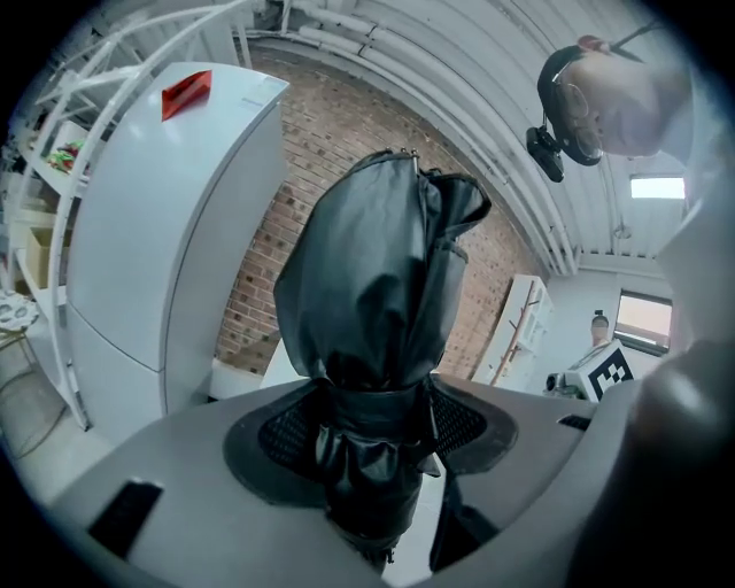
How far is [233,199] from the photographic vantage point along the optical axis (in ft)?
1.323

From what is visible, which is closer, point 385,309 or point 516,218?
point 385,309

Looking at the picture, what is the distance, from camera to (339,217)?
69mm

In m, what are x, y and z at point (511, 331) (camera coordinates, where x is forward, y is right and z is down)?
(1.340, 1.337, 0.364)

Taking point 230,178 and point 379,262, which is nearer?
point 379,262

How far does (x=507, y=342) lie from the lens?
1336 millimetres

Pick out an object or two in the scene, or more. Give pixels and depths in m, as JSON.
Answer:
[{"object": "umbrella", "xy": [374, 299], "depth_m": 0.067}]

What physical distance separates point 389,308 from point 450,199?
55mm

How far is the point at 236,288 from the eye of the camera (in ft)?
2.590

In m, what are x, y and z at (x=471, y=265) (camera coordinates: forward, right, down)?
(1.305, 0.845, -0.222)

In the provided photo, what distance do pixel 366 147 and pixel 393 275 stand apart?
1.219 m

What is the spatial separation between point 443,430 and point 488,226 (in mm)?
1753

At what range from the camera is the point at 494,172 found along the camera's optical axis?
3.791ft

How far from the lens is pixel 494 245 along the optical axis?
137.6cm

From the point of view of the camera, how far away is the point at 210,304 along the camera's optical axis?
1.777 ft

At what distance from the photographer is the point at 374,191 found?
68 mm

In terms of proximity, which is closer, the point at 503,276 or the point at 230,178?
the point at 230,178

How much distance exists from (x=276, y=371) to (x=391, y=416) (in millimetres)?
559
